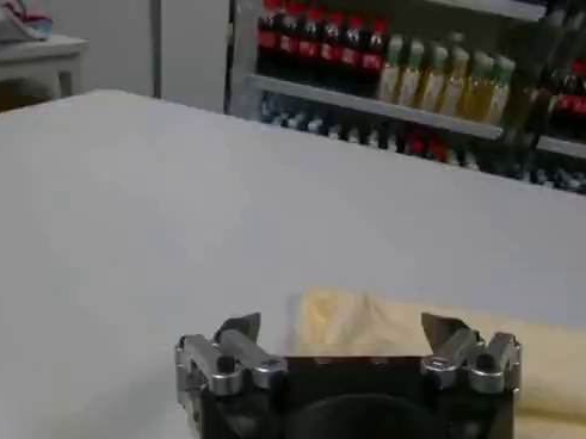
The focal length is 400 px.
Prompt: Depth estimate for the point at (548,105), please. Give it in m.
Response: Roughly 1.102 meters

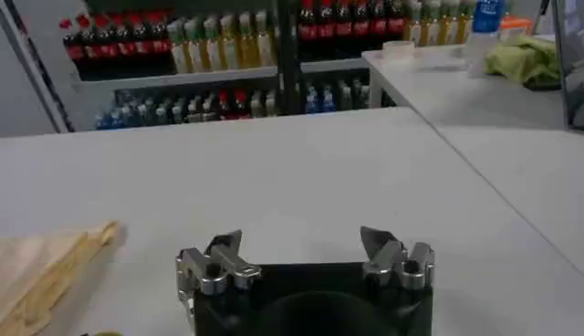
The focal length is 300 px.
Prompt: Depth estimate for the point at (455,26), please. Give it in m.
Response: Roughly 1.207 meters

